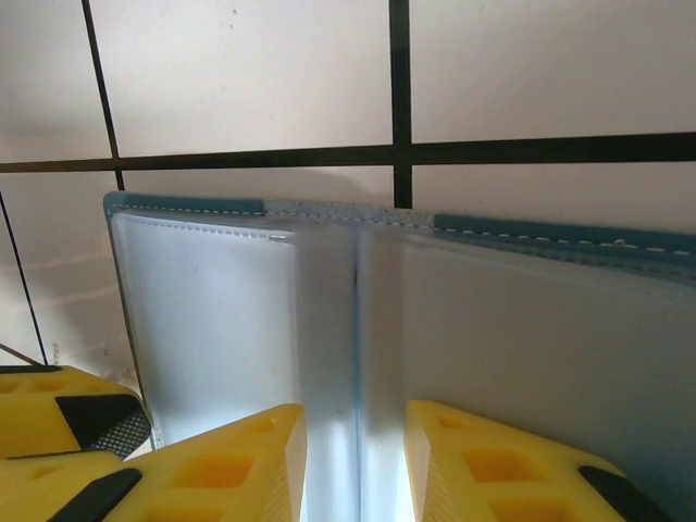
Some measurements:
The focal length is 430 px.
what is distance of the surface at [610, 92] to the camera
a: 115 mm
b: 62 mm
b
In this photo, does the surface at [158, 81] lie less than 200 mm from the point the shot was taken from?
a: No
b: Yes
b
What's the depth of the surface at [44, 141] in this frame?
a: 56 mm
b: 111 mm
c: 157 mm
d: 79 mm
c
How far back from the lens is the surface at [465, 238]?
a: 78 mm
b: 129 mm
a
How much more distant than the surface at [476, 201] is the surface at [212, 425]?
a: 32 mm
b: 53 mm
b
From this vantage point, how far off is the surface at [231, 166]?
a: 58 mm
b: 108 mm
b
